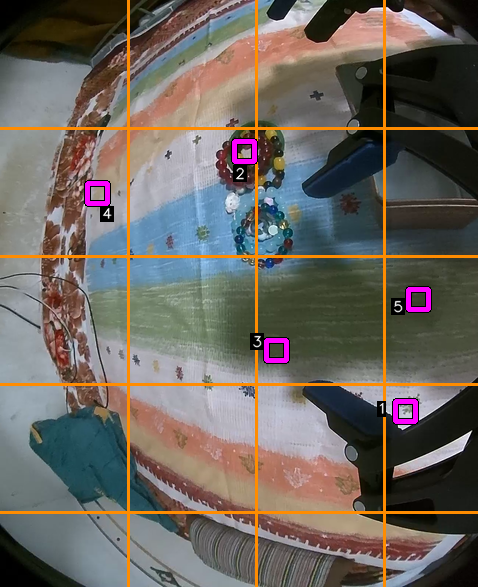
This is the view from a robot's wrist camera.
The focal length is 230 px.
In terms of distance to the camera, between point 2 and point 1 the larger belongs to point 2.
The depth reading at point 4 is 0.45 metres.
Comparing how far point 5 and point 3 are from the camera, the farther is point 3.
